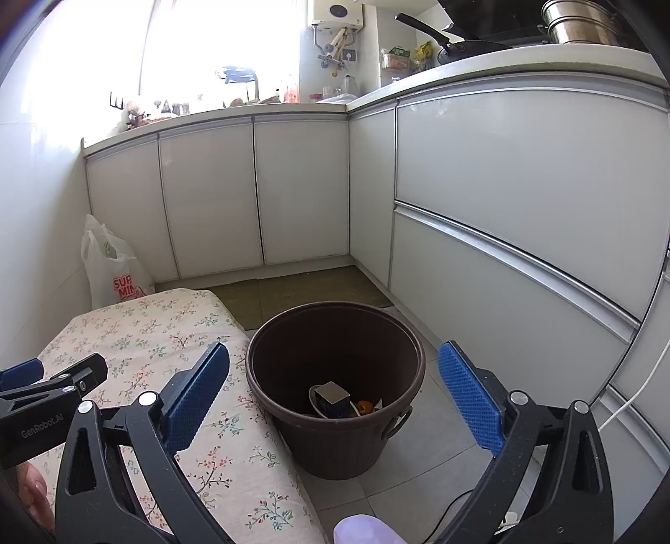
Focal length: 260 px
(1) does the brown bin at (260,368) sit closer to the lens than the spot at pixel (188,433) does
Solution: no
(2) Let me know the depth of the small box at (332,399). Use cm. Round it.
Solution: Its depth is about 45 centimetres.
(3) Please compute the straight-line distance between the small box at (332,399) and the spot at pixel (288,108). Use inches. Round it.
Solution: It's about 40 inches.
